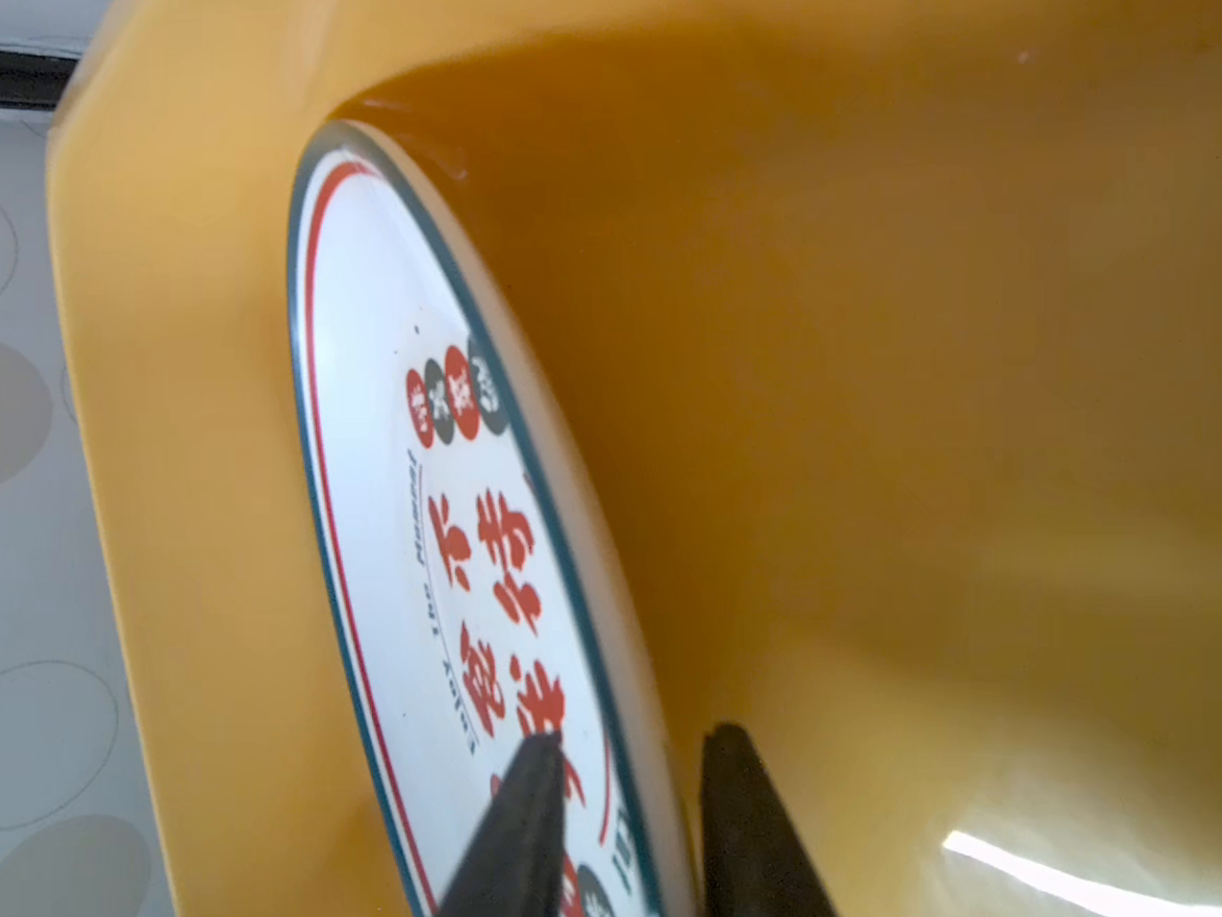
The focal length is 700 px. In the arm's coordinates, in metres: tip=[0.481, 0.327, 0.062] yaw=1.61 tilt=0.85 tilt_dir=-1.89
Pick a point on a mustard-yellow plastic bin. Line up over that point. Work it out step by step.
Mustard-yellow plastic bin: pixel (1042, 181)
Spot straight below the gripper: (782, 654)
Offset right in the image ≈ 0.034 m
Offset up in the image ≈ 0.072 m
Image right, in the arm's axes = (cos(yaw), sin(yaw)) = (cos(1.61), sin(1.61)) = (-0.039, 0.999)
Image up, in the arm's axes = (-sin(yaw), cos(yaw)) = (-0.999, -0.039)
Move = offset right × image right + offset up × image up = 0.034 × (-0.039, 0.999) + 0.072 × (-0.999, -0.039) = (-0.073, 0.031) m
Target = tip + move = (0.481, 0.327) + (-0.073, 0.031) = (0.408, 0.358) m
Length of the move = √((-0.073)² + 0.031²) = 0.079 m
Lined up already (within 0.02 m)? 0.079 ≥ 0.02, so no
